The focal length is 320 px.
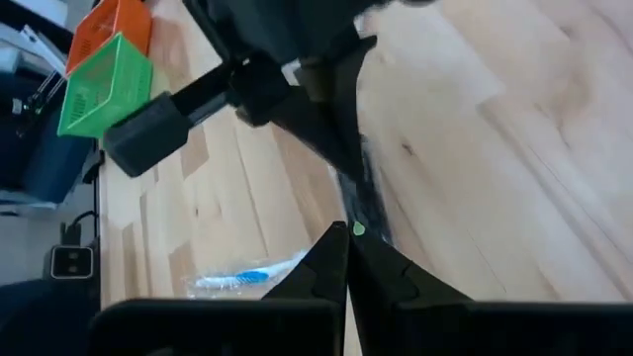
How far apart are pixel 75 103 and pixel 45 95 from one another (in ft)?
0.96

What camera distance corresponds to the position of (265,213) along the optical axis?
294 mm

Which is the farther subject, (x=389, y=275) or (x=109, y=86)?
(x=109, y=86)

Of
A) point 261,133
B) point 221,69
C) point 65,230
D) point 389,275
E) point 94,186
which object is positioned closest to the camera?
point 389,275

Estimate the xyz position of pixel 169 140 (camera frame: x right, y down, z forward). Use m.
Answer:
(-0.063, -0.017, 0.135)

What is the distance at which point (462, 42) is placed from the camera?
0.766ft

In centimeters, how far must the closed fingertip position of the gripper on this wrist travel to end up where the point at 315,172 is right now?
16.8

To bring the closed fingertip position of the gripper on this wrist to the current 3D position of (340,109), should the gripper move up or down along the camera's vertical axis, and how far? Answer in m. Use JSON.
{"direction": "up", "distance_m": 0.057}

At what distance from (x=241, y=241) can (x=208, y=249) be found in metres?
0.05

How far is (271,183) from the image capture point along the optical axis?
0.30 m

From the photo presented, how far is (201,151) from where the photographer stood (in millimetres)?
369

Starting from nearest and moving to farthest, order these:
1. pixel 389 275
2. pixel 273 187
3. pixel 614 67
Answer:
pixel 389 275 → pixel 614 67 → pixel 273 187

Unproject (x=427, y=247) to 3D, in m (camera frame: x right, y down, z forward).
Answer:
(0.073, 0.044, 0.211)

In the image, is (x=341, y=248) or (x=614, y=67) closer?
(x=341, y=248)

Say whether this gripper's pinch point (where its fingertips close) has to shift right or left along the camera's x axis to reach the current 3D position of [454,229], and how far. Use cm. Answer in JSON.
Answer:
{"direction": "right", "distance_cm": 7.7}

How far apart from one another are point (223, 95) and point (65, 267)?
15.31 inches

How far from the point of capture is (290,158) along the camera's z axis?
29.3 centimetres

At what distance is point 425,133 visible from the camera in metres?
0.23

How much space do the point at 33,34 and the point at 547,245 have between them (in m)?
0.78

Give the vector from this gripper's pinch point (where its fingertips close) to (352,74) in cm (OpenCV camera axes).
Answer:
(0.7, -7.3, 5.5)

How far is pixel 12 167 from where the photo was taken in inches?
59.34

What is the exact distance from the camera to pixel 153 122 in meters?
0.13

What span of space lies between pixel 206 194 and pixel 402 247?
8.65 inches

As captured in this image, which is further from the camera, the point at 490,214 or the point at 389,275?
the point at 490,214

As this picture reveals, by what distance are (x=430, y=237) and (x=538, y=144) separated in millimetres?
86

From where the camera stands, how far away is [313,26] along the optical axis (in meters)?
0.10

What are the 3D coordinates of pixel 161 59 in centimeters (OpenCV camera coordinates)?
(-23.4, -18.1, 47.9)
